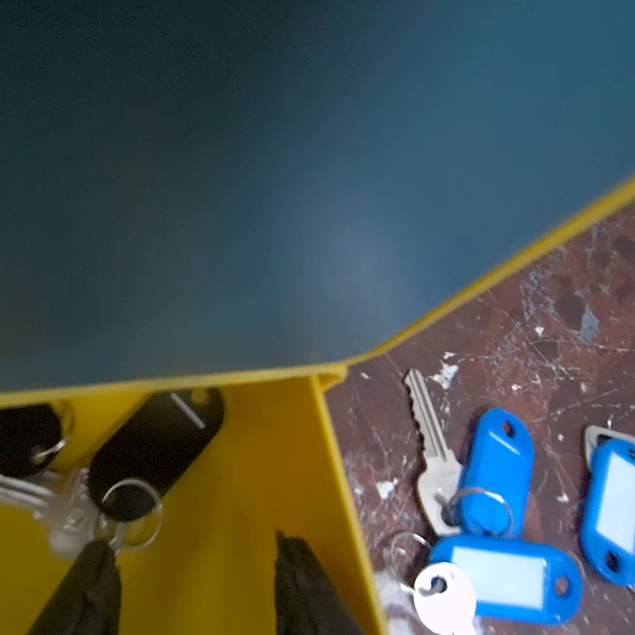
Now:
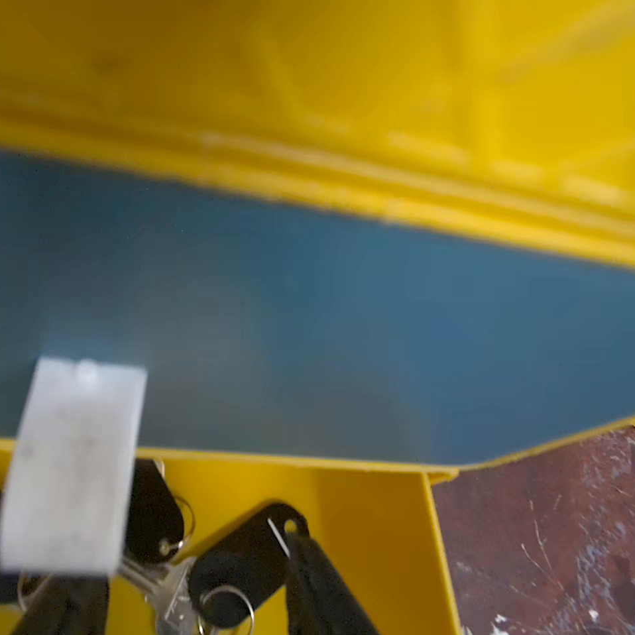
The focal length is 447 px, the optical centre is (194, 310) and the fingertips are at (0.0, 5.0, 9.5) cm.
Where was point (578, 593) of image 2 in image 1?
[523, 316]
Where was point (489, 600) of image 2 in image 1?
[436, 342]
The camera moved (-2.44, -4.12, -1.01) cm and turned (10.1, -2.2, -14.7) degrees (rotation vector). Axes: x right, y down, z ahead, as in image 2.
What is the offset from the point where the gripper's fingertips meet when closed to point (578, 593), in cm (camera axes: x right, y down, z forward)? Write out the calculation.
Match in image 1: (523, 316)
Lens distortion: small, but non-square pixels can throw off triangulation
Estimated depth ≈ 18.8 cm
Right of the camera ≈ 16.2 cm
Down from the camera ≈ 11.2 cm
Offset = (right, down, depth) − fingertips = (16.2, 11.2, 18.8) − (0.0, 5.0, 9.5) = (16.2, 6.2, 9.3) cm
Is that point where the fingertips would close? no
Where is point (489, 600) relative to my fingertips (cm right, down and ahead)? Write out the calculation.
Match in image 1: (436, 342)
Lens distortion: small, but non-square pixels can throw off triangulation
Estimated depth ≈ 17.7 cm
Right of the camera ≈ 11.7 cm
Down from the camera ≈ 10.8 cm
Offset = (right, down, depth) − fingertips = (11.7, 10.8, 17.7) − (0.0, 5.0, 9.5) = (11.7, 5.8, 8.2) cm
Is that point where the fingertips would close? no
